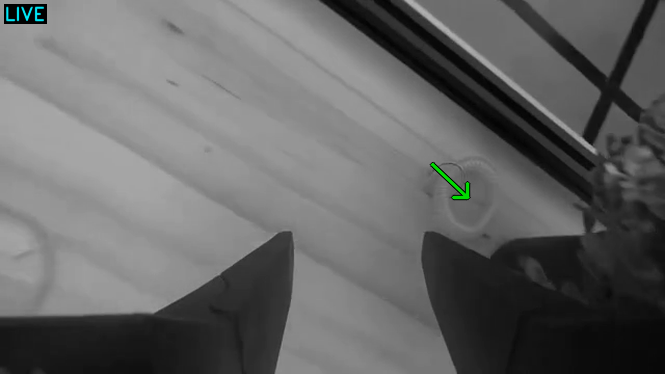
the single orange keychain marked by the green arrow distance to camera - 213 mm
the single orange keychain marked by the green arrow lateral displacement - 77 mm to the right
